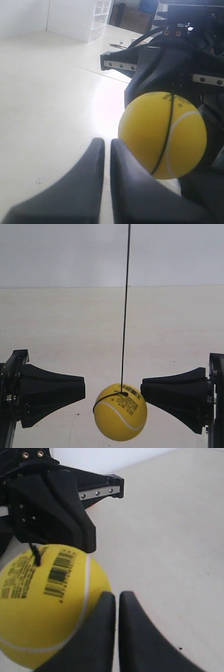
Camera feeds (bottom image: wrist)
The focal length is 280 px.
**Question:** i need the depth for the ball seen at <46, 601>
(Unit: cm)
**Answer:** About 10.7 cm from the camera.

**Question:** how much do we shift the wrist sideways to center the fingers on the ball seen at <46, 601>
(Unit: cm)
**Answer:** Estimate: 2.7 cm left.

